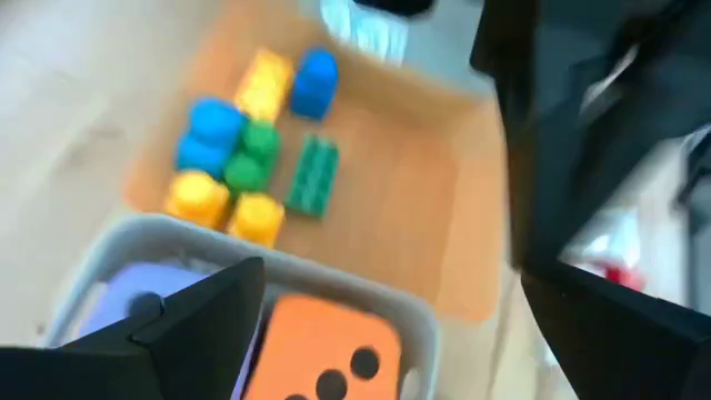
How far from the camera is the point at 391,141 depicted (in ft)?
1.121

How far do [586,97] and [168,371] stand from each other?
0.106m

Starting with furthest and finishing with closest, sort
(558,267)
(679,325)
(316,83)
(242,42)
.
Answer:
(242,42) → (316,83) → (558,267) → (679,325)

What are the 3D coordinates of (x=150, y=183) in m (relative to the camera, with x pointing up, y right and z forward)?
(0.015, -0.155, 0.267)

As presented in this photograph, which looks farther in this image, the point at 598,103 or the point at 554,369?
the point at 554,369

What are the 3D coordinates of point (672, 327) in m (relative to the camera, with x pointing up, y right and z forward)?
(-0.021, 0.054, 0.061)

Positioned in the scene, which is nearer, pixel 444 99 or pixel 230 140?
pixel 230 140

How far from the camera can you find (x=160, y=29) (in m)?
0.306

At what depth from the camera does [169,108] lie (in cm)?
28.8

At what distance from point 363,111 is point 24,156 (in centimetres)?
26.0

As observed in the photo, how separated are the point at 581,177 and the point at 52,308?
29.3 centimetres

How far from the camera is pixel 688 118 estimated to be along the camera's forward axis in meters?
0.079

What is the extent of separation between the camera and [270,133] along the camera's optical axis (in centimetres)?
26.9

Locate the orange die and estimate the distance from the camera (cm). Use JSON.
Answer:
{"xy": [322, 357], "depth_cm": 17.9}

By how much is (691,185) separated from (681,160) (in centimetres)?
3.6

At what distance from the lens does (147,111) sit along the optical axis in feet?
0.926

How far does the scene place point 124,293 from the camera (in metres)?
0.169

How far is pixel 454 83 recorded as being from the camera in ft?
1.242
